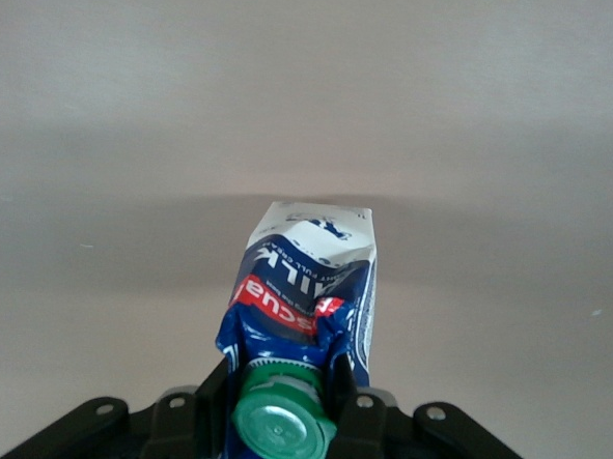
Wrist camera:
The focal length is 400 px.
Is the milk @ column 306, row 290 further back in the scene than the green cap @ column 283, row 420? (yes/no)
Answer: Yes
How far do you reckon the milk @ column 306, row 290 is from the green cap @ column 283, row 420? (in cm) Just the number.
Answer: 5.7
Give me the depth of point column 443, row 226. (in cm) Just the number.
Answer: 36.6
